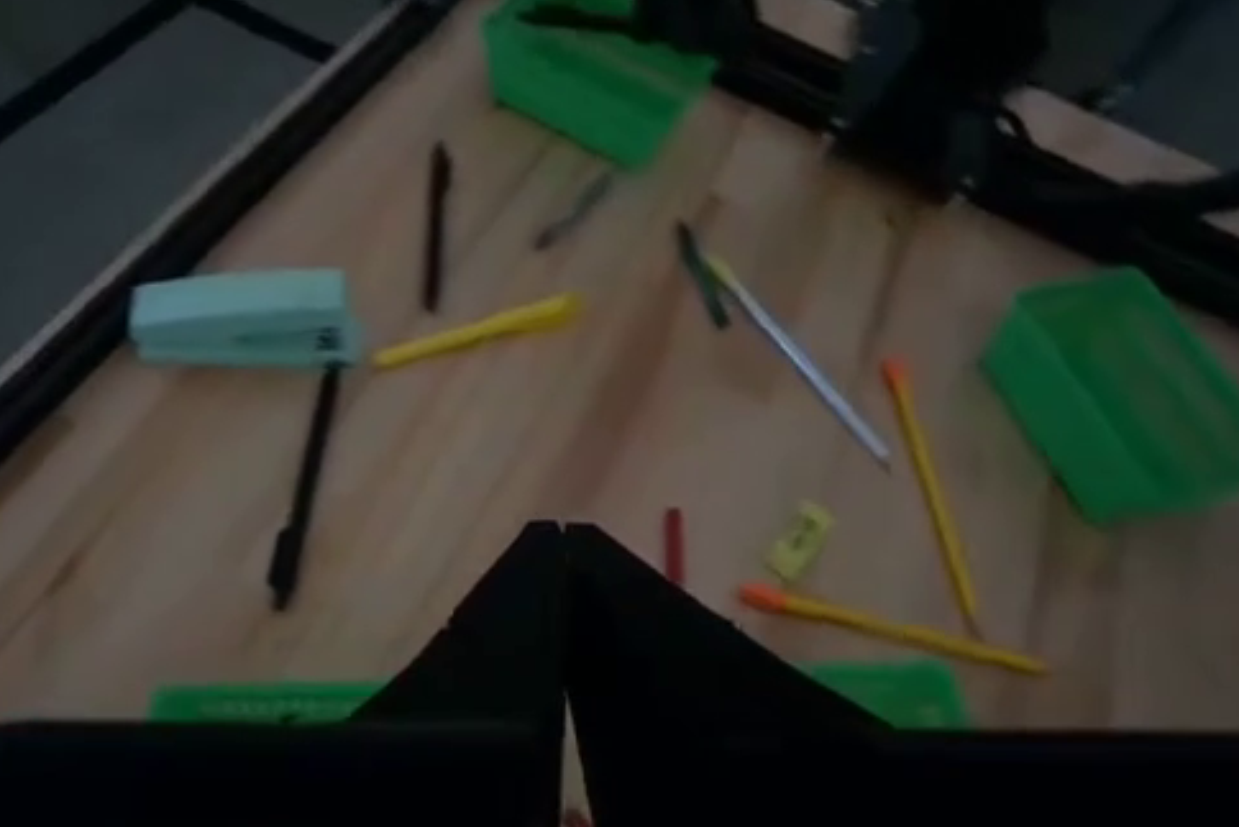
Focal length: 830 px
Would a 21 mm slot accommodate the teal stapler at (264, 318) widthwise? Write 1 for yes and 0 for no.
=> 0
Could you estimate how far the teal stapler at (264, 318) is from the camera? Answer in mm.
=> roughly 437 mm
How far does the teal stapler at (264, 318) extend at its longest? Answer in mm.
=> roughly 115 mm
How far back from the lens is the yellow eraser at (797, 546)? Answer in mm.
=> roughly 460 mm
